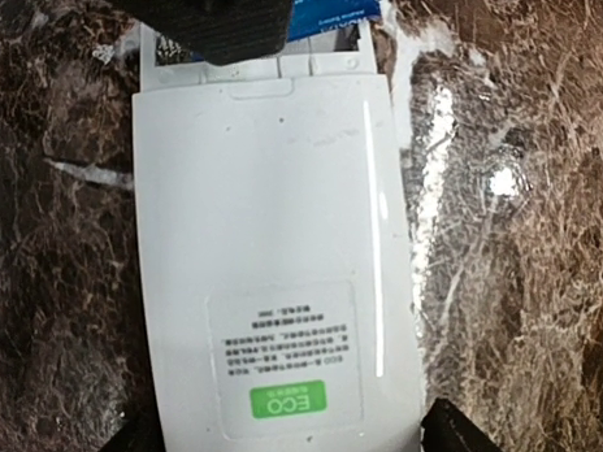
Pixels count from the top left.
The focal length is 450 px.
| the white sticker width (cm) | 2.8 |
